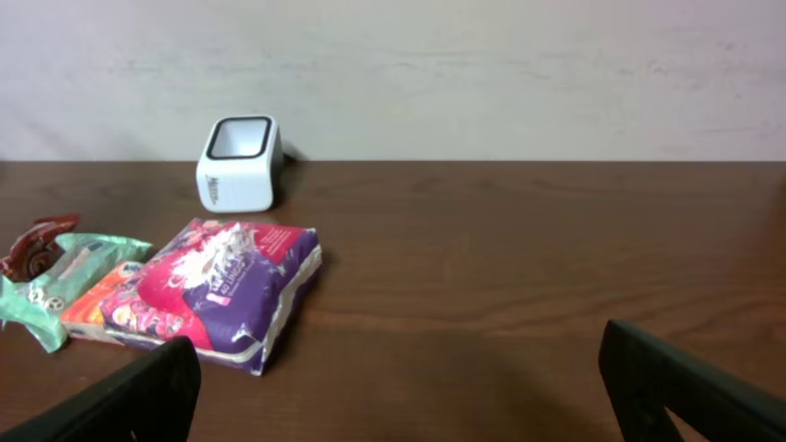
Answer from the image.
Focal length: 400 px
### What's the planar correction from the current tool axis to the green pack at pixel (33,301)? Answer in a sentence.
Go 279 mm left and 115 mm down.

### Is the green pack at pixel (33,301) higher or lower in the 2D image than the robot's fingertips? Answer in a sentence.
The green pack at pixel (33,301) is higher in the 2D image.

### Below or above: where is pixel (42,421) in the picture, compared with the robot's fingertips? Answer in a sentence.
In the picture, pixel (42,421) is below the robot's fingertips.

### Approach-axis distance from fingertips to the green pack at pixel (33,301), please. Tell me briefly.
180 mm from the fingertips.

